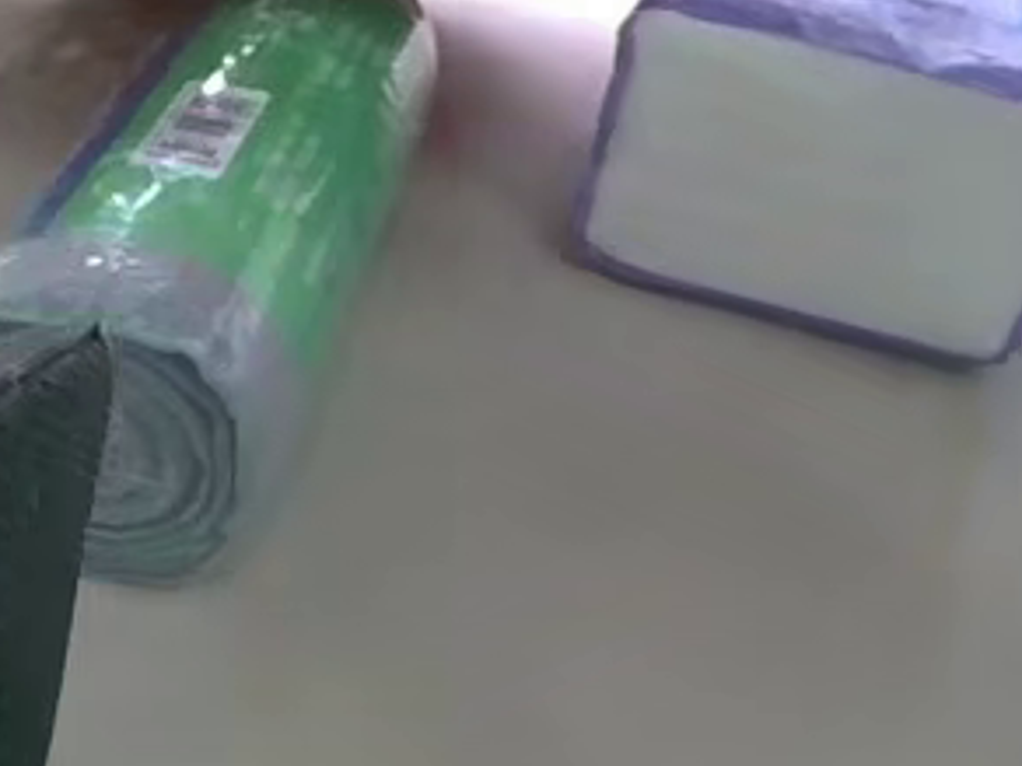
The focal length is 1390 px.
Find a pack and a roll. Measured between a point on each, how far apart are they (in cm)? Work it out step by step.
Pack: at (855, 117), depth ≈ 24.2 cm
Roll: at (197, 239), depth ≈ 18.3 cm
Gap across the image ≈ 10.7 cm
Depth gap = 24.2 - 18.3 = 5.9 cm
Straight-line distance = sqrt(gap across the image^2 + depth gap^2) = sqrt(10.7^2 + 5.9^2) = 12.2 cm
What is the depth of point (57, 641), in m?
0.090
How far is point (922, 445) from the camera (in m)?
0.224
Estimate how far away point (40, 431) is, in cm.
8.6
